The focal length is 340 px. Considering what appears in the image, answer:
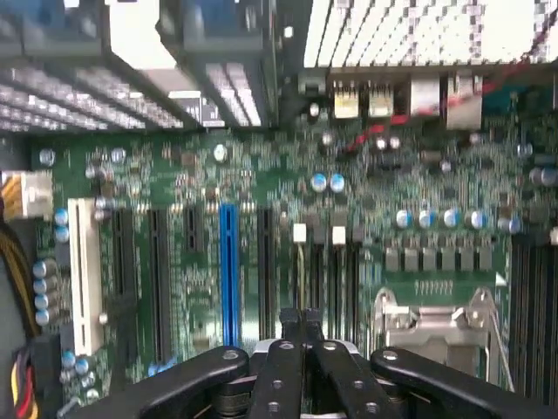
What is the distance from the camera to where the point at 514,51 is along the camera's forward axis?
13.9 cm

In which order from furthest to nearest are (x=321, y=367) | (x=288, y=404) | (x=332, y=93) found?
(x=332, y=93) > (x=321, y=367) > (x=288, y=404)

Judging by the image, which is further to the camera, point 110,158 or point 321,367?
point 110,158

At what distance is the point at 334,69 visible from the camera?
155 millimetres

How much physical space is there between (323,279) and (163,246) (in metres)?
0.093

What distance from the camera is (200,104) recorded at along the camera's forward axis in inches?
5.62

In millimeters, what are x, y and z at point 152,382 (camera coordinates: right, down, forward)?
(-32, 42, 86)

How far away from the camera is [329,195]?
194mm

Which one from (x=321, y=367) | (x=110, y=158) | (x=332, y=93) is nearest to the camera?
(x=321, y=367)

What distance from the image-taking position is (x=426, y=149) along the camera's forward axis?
0.192 m

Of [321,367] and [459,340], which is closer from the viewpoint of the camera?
[321,367]

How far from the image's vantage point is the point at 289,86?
171mm

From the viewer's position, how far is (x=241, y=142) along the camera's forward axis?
194 millimetres

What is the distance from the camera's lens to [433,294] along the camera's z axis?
0.195 m

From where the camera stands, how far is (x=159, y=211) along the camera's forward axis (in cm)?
19.2

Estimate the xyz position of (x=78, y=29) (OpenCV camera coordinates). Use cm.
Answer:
(-4.9, -4.6, 8.4)

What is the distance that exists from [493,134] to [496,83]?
0.113 feet

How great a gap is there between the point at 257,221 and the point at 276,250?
0.020 meters

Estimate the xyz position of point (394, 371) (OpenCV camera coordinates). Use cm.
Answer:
(3.2, 4.3, 9.4)

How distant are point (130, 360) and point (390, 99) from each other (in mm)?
203

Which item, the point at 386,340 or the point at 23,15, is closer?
the point at 23,15

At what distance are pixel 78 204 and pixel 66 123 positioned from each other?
0.043 meters

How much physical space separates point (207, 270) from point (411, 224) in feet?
0.392
